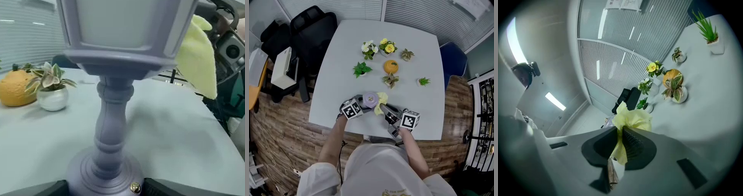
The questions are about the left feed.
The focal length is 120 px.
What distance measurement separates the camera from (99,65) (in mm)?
47

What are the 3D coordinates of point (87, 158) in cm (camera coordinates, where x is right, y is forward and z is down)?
(-3.2, 10.1, 5.6)

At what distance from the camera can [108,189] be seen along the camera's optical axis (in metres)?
0.072

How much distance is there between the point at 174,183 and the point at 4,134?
0.222m

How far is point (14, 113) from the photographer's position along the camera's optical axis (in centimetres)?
18.4

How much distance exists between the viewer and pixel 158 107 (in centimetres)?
29.2

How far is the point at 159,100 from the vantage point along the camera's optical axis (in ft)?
1.132

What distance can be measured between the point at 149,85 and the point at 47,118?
40.9 centimetres

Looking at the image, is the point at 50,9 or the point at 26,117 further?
the point at 50,9

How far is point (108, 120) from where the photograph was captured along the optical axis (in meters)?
0.064

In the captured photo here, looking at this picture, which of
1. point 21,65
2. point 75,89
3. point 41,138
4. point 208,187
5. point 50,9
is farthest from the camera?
point 50,9

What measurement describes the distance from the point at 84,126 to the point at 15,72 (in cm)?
20.5

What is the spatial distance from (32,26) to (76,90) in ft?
2.705

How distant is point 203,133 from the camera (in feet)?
0.680

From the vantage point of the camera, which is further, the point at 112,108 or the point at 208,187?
the point at 208,187

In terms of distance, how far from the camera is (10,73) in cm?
20.9

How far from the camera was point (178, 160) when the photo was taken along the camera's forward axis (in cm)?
13.8

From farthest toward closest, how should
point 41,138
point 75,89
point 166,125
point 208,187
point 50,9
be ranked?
point 50,9 → point 75,89 → point 166,125 → point 41,138 → point 208,187

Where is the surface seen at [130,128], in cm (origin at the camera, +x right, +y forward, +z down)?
(1.3, 19.3, 4.9)

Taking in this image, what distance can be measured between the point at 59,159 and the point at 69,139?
3.5 centimetres

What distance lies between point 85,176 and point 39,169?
6.1 cm

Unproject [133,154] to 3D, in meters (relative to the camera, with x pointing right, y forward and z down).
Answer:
(0.015, 0.141, 0.068)

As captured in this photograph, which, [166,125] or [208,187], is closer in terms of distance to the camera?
[208,187]
